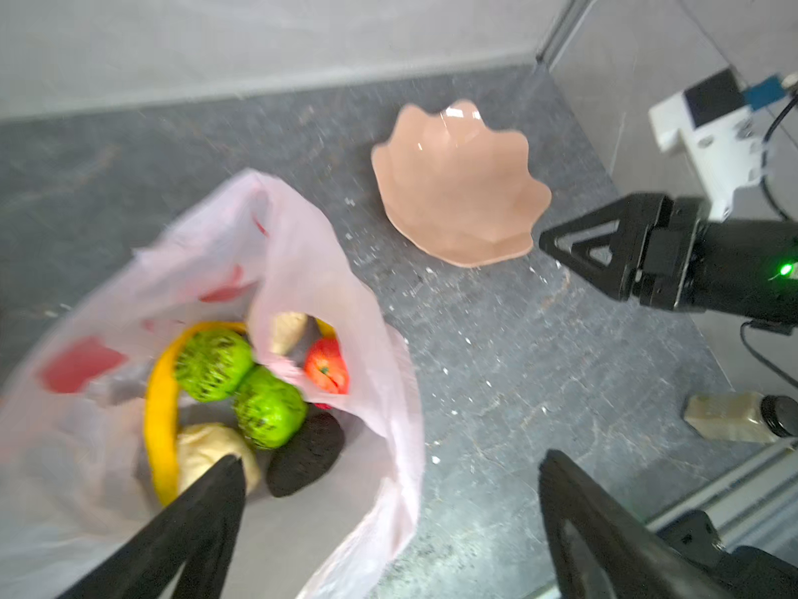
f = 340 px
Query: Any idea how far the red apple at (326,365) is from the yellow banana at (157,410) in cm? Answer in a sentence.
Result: It's about 18 cm.
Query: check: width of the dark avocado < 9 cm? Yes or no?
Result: Yes
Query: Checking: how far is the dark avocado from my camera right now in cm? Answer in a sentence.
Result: The depth is 33 cm.
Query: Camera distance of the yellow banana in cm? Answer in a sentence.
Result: The camera is 34 cm from the yellow banana.
